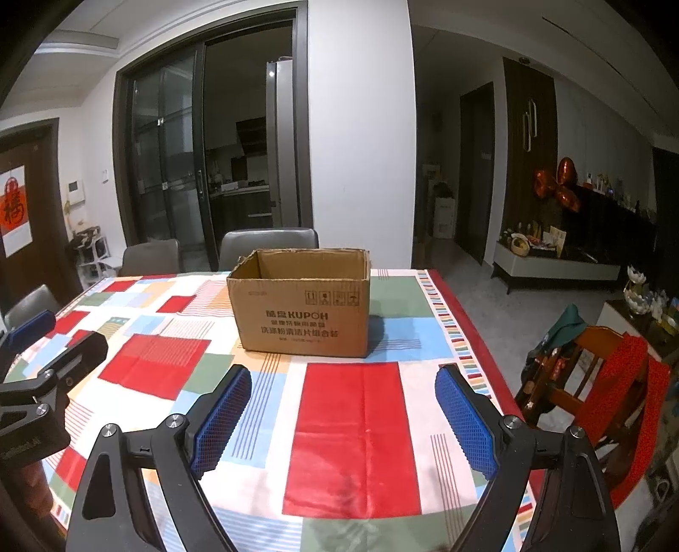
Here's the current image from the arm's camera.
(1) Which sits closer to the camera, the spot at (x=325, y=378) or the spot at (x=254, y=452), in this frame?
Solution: spot at (x=254, y=452)
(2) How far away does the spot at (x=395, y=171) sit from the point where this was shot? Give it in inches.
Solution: 52.2
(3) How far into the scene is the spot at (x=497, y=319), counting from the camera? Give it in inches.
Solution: 68.8
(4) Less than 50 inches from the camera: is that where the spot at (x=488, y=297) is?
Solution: no
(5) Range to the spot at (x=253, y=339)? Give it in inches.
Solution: 17.6
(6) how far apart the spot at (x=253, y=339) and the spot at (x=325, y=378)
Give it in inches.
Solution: 5.8
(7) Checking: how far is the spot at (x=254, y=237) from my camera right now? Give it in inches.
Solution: 33.7
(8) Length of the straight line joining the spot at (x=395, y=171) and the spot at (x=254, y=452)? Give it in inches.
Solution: 56.0
